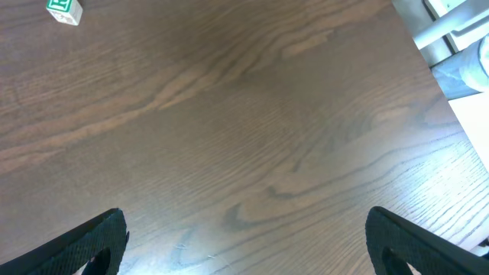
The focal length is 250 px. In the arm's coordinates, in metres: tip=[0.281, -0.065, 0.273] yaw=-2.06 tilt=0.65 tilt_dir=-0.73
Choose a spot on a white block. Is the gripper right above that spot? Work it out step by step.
White block: pixel (66, 11)
Spot straight below the gripper: (209, 197)
Error right in the image ≈ -0.208 m
Error up in the image ≈ 0.257 m
Image right, in the arm's axes = (cos(yaw), sin(yaw)) = (cos(-2.06), sin(-2.06)) = (-0.470, -0.883)
Image up, in the arm's axes = (-sin(yaw), cos(yaw)) = (0.883, -0.470)
Move = error right × image right + error up × image up = -0.208 × (-0.470, -0.883) + 0.257 × (0.883, -0.470) = (0.325, 0.063) m
Target = tip + move = (0.281, -0.065) + (0.325, 0.063) = (0.606, -0.002) m
Distance to move = √(0.325² + 0.063²) = 0.331 m
Lined up (within 0.02 m)? 0.331 ≥ 0.02, so no
